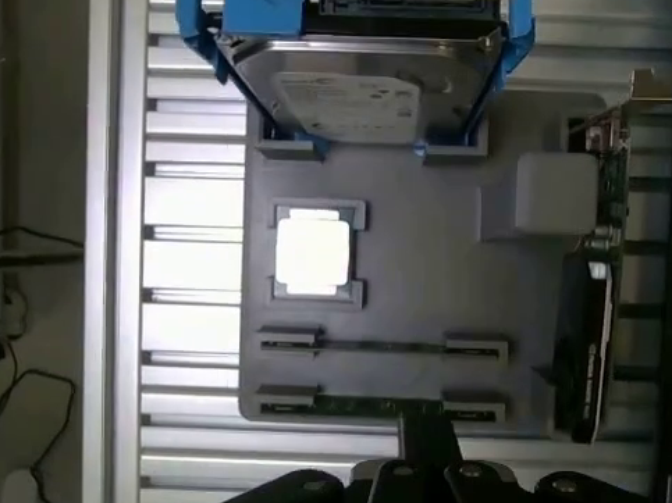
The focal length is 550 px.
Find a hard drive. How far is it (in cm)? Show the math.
Pixel: (345, 66)
Endpoints: (206, 59), (508, 72)
Apparent size = √((508 - 206)² + (72 - 59)²) = 302 px
Real size ≈ 11.2 cm
Distance = focal length · real size / apparent size = 550 · 11.2 / 302 = 20.4 cm
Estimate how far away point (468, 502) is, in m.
0.095
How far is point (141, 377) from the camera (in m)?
0.348
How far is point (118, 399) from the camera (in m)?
0.349
